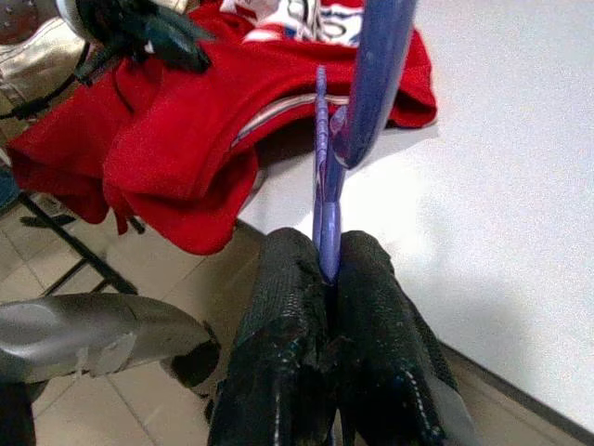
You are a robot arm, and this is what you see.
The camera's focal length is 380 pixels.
### Compare the depth of the surface at (445,177) and the surface at (440,328); which is closer to the camera?
surface at (440,328)

### Compare the depth of the surface at (68,126) and the surface at (442,283); which is closer to the camera?
surface at (442,283)

### Compare the depth of the surface at (264,174) and the surface at (65,183); which is closer to the camera?
surface at (264,174)

### How far into the scene is the surface at (290,18), counting from the camera, in cm? Number only.
30

### How distant is the surface at (290,18) from the surface at (440,328), in cm? Number only.
26

### The surface at (442,283) to the surface at (68,126), how far, in cm? Number only.
34

